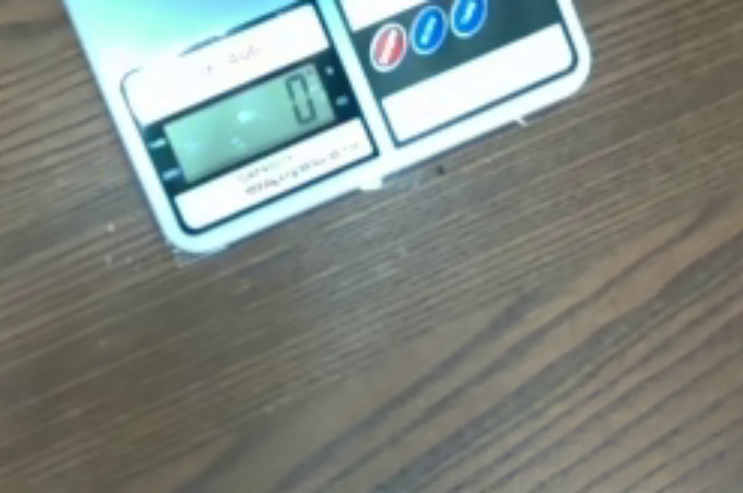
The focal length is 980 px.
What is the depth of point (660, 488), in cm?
33.2
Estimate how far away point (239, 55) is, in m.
0.311
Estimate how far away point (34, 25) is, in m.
0.329
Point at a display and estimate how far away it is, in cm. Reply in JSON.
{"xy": [248, 124], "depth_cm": 31.2}
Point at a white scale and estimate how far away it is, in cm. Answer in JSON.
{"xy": [308, 61], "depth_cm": 31.3}
